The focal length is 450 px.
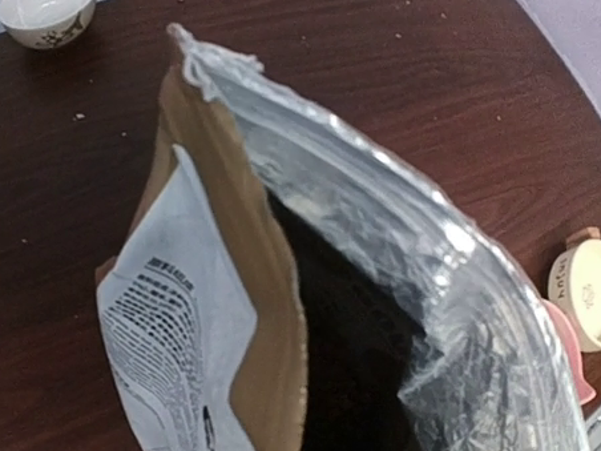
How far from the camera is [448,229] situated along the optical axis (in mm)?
96

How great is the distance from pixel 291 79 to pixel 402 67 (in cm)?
15.2

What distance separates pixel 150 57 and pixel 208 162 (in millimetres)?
427

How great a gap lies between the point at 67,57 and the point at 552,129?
0.645 m

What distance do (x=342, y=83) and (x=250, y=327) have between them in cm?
45.6

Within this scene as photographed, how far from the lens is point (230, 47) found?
0.491 m

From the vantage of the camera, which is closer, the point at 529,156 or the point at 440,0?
the point at 529,156

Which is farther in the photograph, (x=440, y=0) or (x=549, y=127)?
(x=440, y=0)

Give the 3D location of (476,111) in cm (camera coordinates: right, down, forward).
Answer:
(23.0, -15.1, 54.3)

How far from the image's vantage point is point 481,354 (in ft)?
0.323

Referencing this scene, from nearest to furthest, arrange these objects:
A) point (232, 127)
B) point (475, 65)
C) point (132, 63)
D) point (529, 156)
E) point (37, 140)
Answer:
point (232, 127), point (37, 140), point (132, 63), point (529, 156), point (475, 65)

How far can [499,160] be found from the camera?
52.0cm

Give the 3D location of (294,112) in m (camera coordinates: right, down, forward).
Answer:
(-0.001, -0.025, 0.097)

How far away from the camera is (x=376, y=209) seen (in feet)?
0.332

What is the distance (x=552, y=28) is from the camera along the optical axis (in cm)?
69.0

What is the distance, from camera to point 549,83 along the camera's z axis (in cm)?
61.6

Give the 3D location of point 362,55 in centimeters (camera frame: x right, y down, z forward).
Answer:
(7.8, -21.3, 53.1)

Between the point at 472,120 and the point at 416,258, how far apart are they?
1.625ft

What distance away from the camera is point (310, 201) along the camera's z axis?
0.352ft

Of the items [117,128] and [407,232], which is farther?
[117,128]

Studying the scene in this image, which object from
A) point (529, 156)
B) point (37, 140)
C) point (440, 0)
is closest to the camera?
point (37, 140)

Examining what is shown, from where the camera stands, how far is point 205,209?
0.110 metres

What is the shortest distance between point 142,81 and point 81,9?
10.6cm
